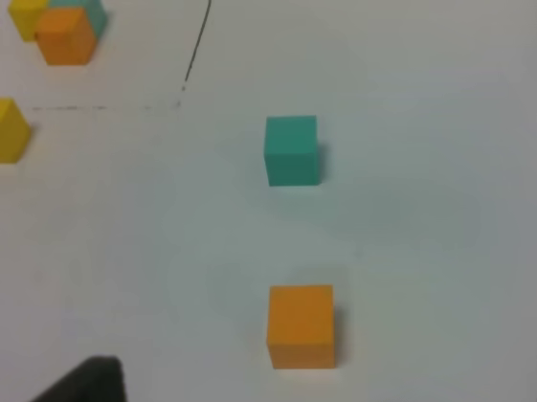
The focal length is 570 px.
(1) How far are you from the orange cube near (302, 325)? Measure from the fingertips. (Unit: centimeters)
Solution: approx. 23.1 centimeters
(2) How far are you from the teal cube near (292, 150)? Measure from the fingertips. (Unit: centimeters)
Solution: approx. 33.5 centimeters
